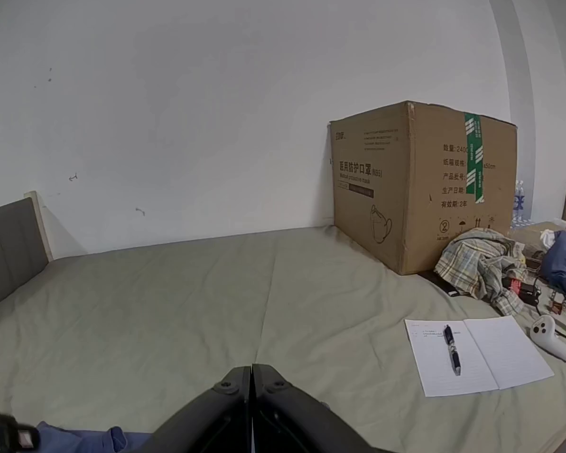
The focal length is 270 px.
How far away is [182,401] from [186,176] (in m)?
0.986

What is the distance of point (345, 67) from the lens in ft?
3.708

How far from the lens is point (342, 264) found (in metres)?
0.846

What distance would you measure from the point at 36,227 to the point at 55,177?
269mm

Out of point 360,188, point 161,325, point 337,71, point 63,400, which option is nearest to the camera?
point 63,400

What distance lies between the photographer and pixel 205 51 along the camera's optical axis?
1.015 meters

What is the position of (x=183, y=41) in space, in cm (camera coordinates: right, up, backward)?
(-41.7, 84.3, -98.2)

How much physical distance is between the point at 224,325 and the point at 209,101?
0.952 m

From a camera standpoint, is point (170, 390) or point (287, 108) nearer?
point (170, 390)

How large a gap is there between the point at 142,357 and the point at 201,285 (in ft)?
1.058

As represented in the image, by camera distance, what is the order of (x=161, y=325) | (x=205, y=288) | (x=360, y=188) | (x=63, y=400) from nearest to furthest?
1. (x=63, y=400)
2. (x=161, y=325)
3. (x=205, y=288)
4. (x=360, y=188)

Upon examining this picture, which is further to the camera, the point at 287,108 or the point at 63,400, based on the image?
the point at 287,108

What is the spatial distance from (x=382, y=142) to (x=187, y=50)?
35.97 inches

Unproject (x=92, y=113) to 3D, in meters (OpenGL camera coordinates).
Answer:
(-0.866, 0.552, -0.982)

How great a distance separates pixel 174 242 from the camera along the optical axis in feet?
3.810

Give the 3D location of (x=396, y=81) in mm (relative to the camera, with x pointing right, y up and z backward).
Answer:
(580, 730, -1174)

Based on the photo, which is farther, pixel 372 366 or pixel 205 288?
pixel 205 288

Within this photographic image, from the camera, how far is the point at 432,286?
0.668 metres

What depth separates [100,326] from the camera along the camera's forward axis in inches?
20.79

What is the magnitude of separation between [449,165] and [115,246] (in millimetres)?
1409

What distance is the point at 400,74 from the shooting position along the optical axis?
1165 mm

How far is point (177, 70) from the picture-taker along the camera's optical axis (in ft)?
3.337

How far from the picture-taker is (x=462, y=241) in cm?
66.1
